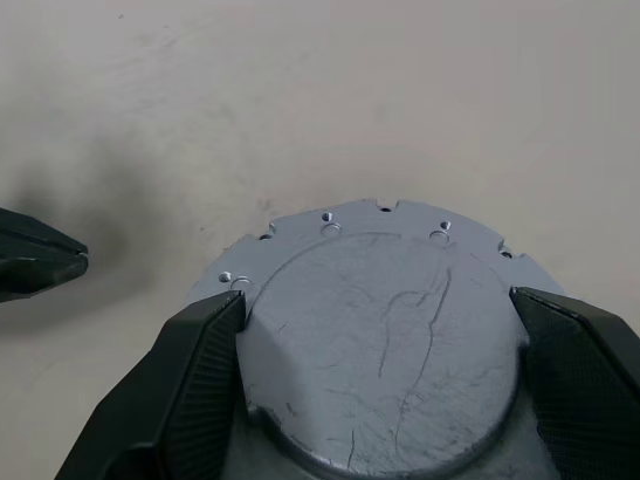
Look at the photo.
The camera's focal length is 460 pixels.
Seen from the camera, of the spot at (383, 104) and the spot at (510, 320) the further one is the spot at (383, 104).
The photo places the spot at (96, 424) at a depth of 6.0 cm.
The spot at (252, 400) lies at roughly 8.3 cm from the camera.
For the spot at (201, 214) versus the spot at (232, 289), the deeper object is the spot at (201, 214).
The Euclidean distance from the spot at (201, 214) to the spot at (232, 289) measures 7.7 cm.
A straight line from the spot at (383, 104) to the spot at (446, 432) would be 16.6 cm long.
The camera is separated from the spot at (446, 432) by 7.8 cm.
